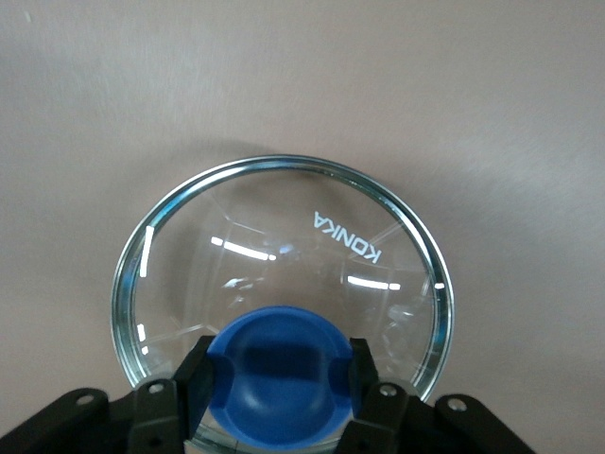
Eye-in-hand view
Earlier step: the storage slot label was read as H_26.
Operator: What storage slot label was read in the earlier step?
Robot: The storage slot label was H_26.
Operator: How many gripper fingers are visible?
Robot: Two gripper fingers are visible.
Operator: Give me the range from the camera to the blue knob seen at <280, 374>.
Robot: 5.3 inches
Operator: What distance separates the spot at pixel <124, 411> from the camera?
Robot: 4.3 inches
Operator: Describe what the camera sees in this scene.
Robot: A round, clear glass lid with a blue knob rests on a plain greyish-beige surface. The word KONKA is printed on the glass in white and appears upside down. Two black gripper fingers reach in from the bottom of the view, one on each side of the knob.
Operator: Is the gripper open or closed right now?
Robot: Open, with its fingers apart.
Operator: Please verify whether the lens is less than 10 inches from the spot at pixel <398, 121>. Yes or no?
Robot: yes
